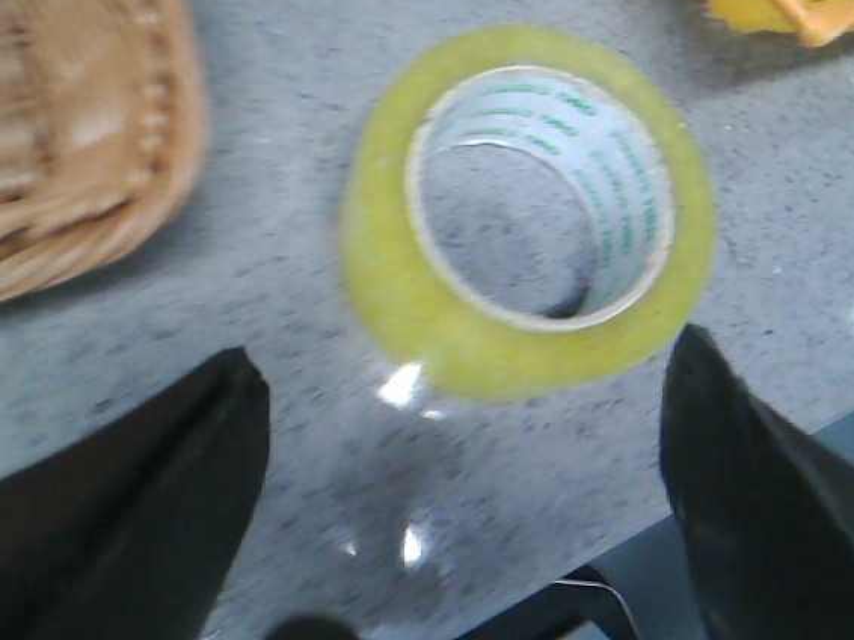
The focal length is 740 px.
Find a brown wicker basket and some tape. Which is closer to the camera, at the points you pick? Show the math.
Brown wicker basket: at (101, 89), depth ≈ 19.0 cm
Tape: at (540, 92), depth ≈ 23.6 cm
Compare the depths: 19.0 < 23.6
Answer: brown wicker basket
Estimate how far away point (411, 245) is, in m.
0.196
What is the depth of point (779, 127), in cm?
31.0
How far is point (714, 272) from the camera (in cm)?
27.9
